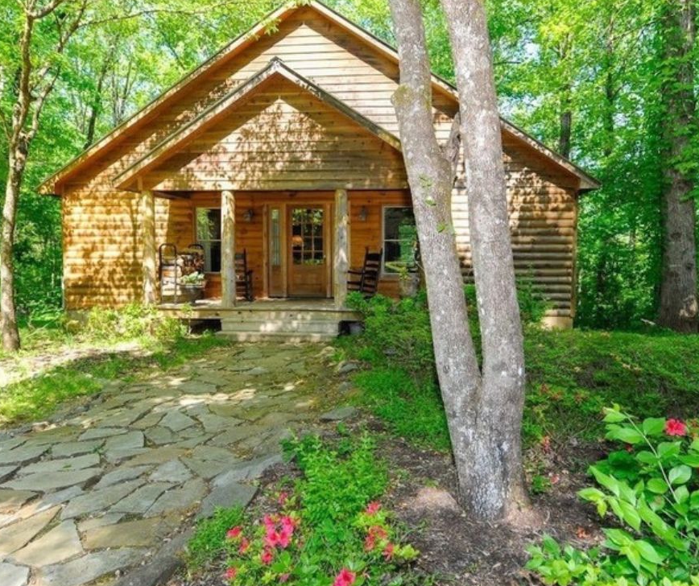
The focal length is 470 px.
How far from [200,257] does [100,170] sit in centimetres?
288

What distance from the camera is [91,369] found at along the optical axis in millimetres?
6886

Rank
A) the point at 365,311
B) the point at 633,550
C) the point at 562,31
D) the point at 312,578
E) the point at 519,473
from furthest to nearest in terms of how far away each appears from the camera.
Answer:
the point at 562,31, the point at 365,311, the point at 519,473, the point at 312,578, the point at 633,550

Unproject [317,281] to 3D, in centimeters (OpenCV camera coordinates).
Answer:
(-79, -29, 1163)

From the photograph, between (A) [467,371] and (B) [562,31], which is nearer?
(A) [467,371]

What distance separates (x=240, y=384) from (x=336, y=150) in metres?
4.73

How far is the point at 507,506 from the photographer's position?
8.45 ft

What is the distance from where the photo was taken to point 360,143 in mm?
8659

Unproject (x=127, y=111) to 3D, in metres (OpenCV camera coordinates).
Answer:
(-11.47, -9.39, 24.14)

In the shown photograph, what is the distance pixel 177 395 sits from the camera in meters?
5.81

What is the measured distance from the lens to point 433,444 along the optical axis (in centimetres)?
361

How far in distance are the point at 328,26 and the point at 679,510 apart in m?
10.9

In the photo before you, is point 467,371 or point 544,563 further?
point 467,371

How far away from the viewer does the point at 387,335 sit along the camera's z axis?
5021 mm

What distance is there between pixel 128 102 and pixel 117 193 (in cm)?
1573

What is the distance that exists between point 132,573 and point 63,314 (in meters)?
9.64

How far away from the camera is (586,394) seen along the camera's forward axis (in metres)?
3.73

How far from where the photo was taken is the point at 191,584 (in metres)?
2.41

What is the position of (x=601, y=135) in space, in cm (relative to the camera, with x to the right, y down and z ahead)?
(647, -404, 1214)

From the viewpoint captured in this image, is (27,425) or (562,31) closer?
(27,425)

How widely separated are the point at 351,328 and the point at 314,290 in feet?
8.44

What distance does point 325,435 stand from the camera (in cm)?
395

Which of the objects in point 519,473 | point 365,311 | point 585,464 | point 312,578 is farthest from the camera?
point 365,311
